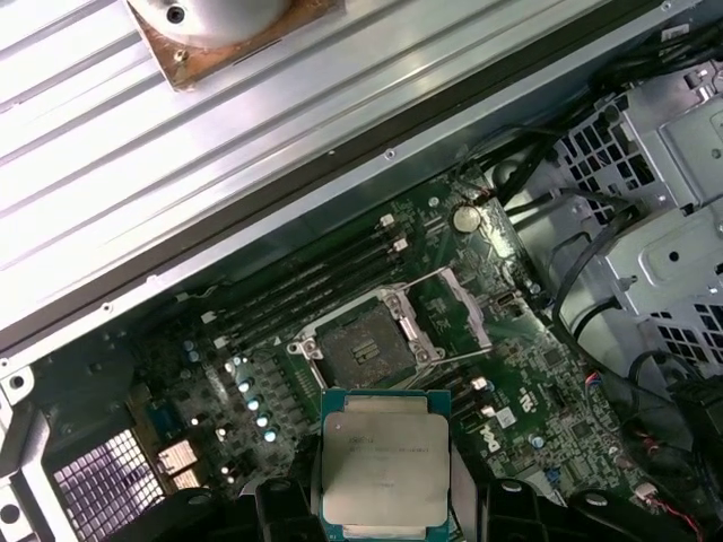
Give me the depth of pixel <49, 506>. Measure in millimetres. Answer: About 203 millimetres from the camera.
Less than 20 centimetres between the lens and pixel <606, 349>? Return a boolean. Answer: false
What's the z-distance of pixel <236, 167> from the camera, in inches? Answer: Roughly 14.3 inches.
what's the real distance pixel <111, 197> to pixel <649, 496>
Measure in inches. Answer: Just about 18.8 inches.
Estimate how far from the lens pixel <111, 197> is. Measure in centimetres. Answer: Roughly 36.3 centimetres from the viewpoint.
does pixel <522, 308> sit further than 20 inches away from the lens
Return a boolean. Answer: false
